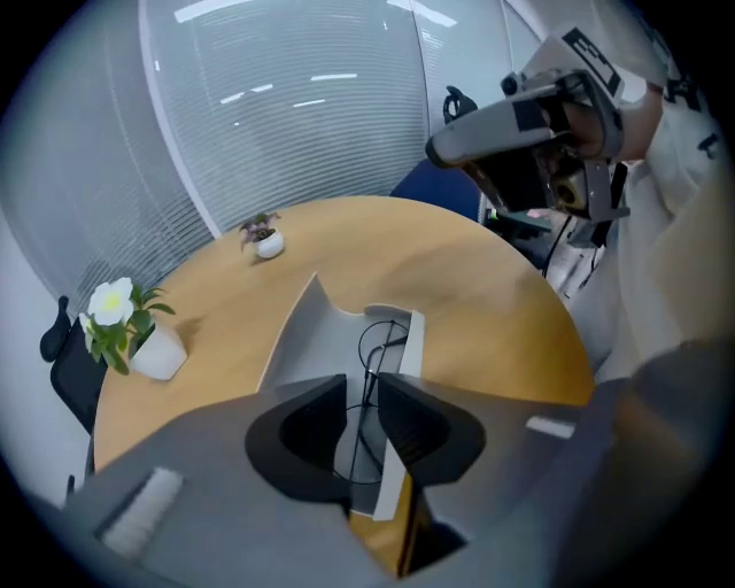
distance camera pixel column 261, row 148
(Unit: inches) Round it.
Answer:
about 18 inches
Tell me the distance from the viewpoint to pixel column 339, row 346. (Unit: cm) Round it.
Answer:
about 17 centimetres
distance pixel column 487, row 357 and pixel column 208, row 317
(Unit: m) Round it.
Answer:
about 0.38 metres
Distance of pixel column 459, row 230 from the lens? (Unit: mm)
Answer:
about 289 millimetres
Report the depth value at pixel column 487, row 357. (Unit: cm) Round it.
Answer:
about 13 centimetres
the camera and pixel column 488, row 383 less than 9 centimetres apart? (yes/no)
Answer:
no
